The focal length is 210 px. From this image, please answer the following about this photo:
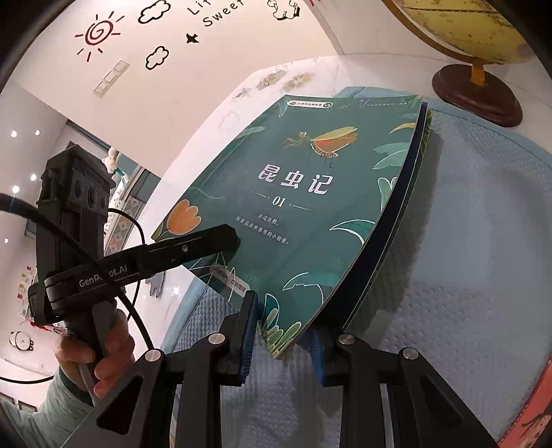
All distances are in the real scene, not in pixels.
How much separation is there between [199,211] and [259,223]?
62 mm

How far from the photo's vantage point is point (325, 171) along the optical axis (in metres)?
0.132

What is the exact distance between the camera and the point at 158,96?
2.915ft

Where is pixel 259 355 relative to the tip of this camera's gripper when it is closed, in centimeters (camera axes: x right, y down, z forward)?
(-1.6, 5.2, 2.3)

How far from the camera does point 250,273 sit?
0.406ft

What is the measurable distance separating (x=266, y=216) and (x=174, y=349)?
0.201 metres

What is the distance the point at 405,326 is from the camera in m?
0.106

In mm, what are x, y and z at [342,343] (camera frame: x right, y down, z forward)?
(25, 39, 74)

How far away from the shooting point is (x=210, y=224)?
6.16 inches

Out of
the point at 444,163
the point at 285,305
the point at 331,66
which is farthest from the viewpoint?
the point at 331,66

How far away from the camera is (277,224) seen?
13.1cm

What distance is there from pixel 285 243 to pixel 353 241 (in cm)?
3.9

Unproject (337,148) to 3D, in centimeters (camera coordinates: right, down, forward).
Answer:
(4.2, -6.8, 13.7)

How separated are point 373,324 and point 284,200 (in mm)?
99

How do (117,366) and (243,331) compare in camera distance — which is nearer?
(243,331)

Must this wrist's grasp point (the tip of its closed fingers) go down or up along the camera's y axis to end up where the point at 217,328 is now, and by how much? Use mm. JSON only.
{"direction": "down", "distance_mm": 44}

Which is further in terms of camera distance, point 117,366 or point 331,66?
point 331,66

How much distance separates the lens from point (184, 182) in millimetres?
378

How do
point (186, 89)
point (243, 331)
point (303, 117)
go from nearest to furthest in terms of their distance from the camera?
point (243, 331) < point (303, 117) < point (186, 89)

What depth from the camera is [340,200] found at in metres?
0.116

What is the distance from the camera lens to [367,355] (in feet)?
0.214

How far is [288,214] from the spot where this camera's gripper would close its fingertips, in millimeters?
55

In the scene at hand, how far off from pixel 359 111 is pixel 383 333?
17.1 cm

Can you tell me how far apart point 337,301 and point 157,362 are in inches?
3.80

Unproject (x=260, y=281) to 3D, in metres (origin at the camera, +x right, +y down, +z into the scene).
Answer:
(-0.010, 0.021, 0.118)

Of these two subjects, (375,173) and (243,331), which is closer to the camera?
(243,331)

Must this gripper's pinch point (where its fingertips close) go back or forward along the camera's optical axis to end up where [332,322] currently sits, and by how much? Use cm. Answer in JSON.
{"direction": "back", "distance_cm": 4.1}
